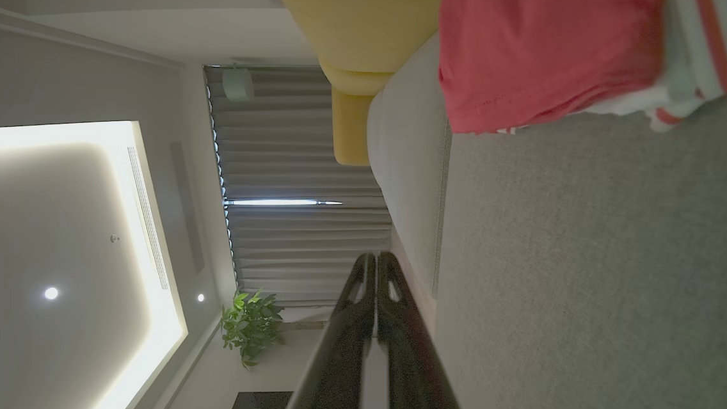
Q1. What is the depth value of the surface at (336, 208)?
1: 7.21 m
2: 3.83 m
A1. 2

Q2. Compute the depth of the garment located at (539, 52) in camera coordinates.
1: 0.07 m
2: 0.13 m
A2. 2

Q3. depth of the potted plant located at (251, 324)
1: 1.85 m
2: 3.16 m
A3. 2

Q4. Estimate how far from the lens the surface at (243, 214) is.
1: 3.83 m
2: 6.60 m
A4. 1

